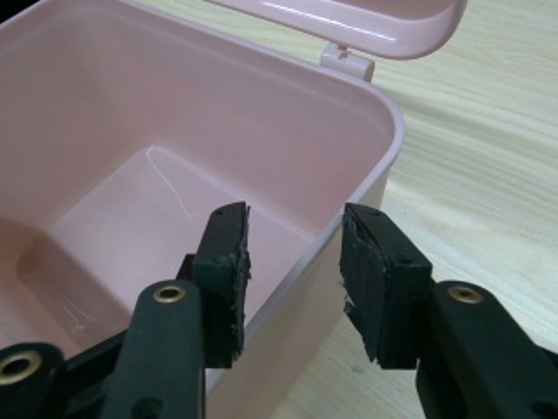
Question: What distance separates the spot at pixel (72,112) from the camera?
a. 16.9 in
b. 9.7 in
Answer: b

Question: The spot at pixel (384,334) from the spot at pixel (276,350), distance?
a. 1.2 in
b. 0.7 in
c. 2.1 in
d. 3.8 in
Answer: c

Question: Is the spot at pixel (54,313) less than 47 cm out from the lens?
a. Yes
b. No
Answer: a

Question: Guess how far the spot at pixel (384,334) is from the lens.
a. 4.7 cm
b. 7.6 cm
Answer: b

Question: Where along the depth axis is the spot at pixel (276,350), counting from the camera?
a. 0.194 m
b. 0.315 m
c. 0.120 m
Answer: c

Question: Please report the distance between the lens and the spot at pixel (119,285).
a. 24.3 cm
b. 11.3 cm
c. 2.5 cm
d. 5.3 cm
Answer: a

